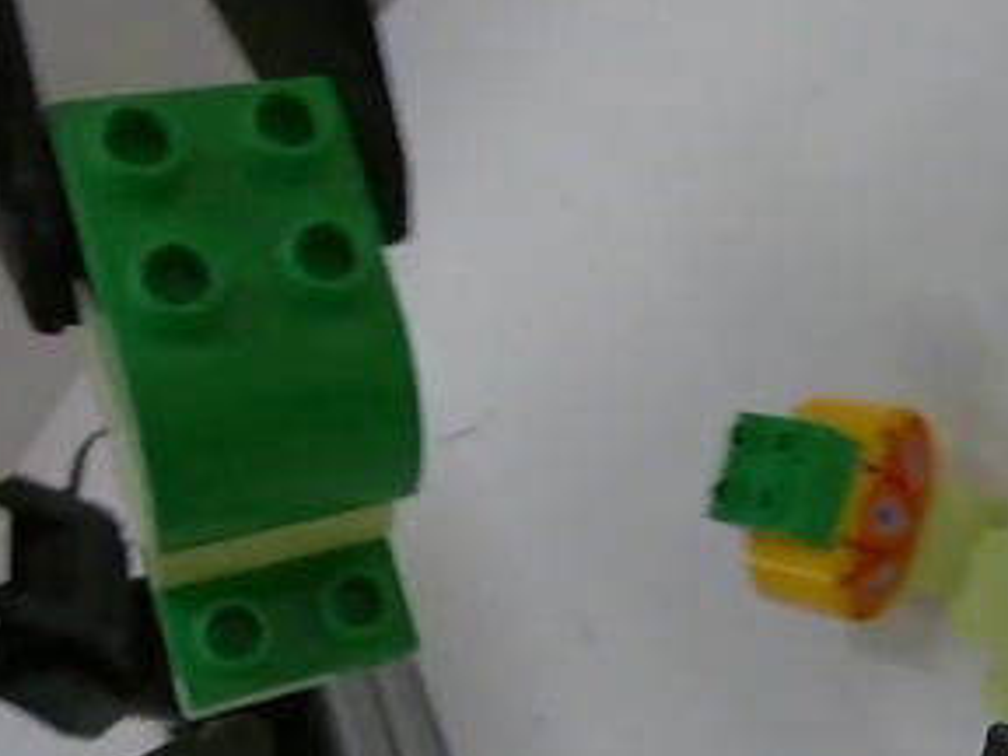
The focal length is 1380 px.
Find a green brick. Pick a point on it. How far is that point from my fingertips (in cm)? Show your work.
Where the fingertips would meet: pixel (620, 747), depth ≈ 14.9 cm
Green brick: pixel (243, 316), depth ≈ 14.9 cm
Ahead = object depth - fingertip depth = 14.9 - 14.9 = 0.0 cm
Right of the fingertips ≈ -4.1 cm
Down from the fingertips ≈ -4.7 cm
Distance = √(ahead² + right² + down²) = √(0.0² + (-4.1)² + (-4.7)²) = 6.2 cm
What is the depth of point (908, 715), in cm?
41.2
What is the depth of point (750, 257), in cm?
49.9
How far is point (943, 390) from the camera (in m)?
0.43
